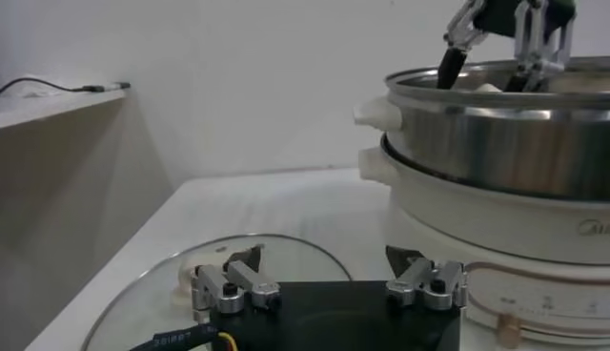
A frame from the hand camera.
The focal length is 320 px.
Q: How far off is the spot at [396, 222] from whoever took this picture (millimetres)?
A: 359 mm
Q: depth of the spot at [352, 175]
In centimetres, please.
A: 67.2 cm
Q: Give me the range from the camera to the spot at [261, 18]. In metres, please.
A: 0.604 m
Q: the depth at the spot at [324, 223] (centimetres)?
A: 50.2 cm
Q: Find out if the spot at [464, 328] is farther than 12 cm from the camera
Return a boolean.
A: true
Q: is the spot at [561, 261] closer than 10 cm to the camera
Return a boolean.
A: false
